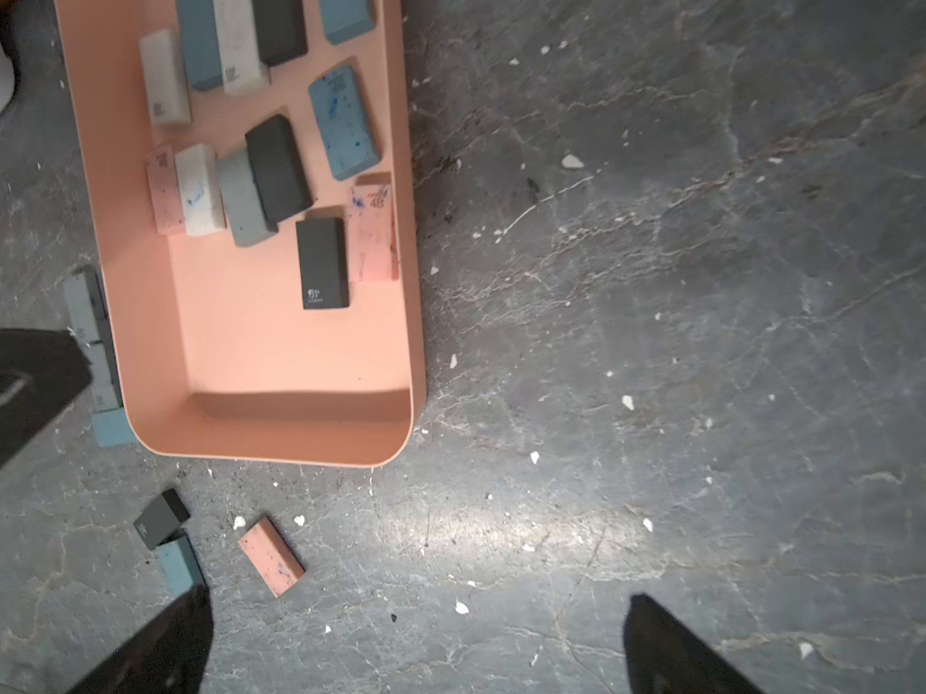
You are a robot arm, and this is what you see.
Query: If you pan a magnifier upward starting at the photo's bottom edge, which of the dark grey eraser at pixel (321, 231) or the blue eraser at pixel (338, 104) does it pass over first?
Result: the dark grey eraser
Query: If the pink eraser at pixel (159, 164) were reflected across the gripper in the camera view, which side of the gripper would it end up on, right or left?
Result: right
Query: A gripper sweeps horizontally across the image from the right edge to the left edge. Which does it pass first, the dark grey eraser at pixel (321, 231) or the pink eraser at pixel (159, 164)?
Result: the dark grey eraser
